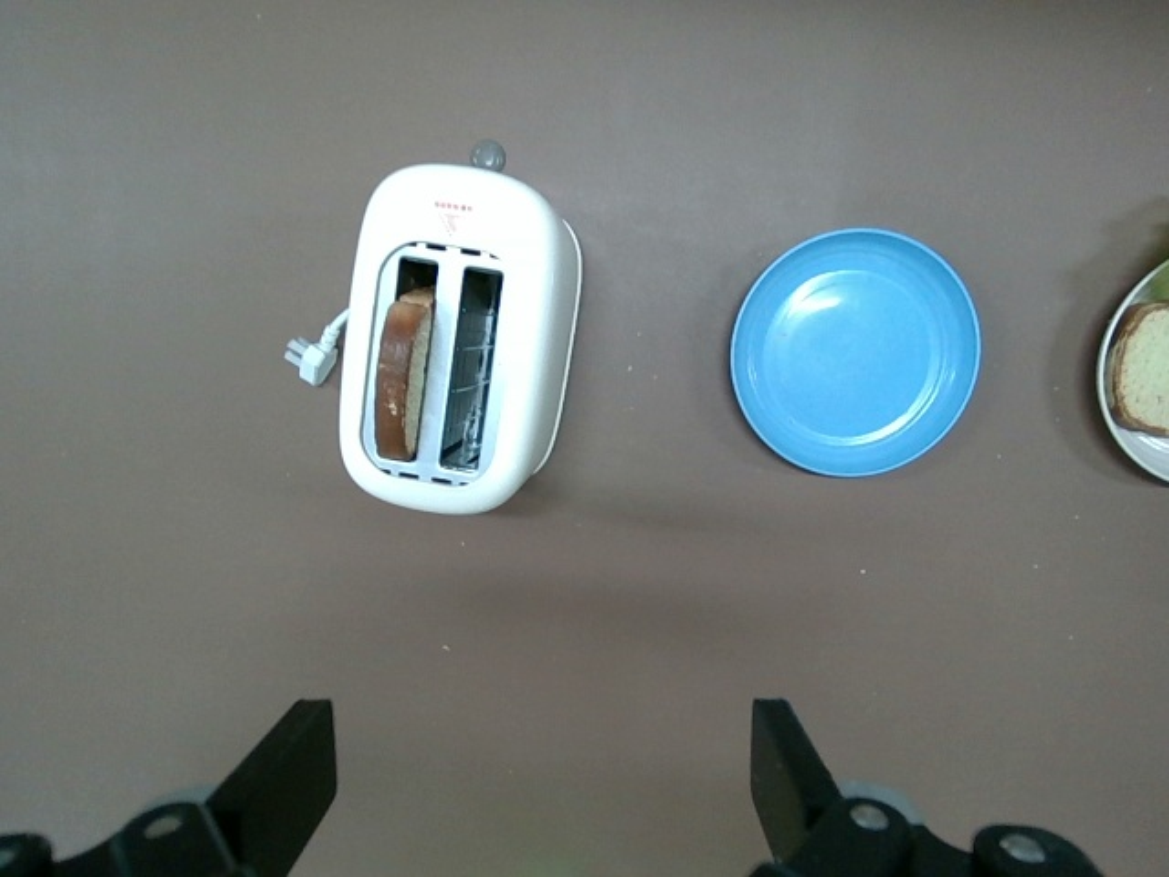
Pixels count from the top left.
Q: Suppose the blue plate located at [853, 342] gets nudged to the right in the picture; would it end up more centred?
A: No
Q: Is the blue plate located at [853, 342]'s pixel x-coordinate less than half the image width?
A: No
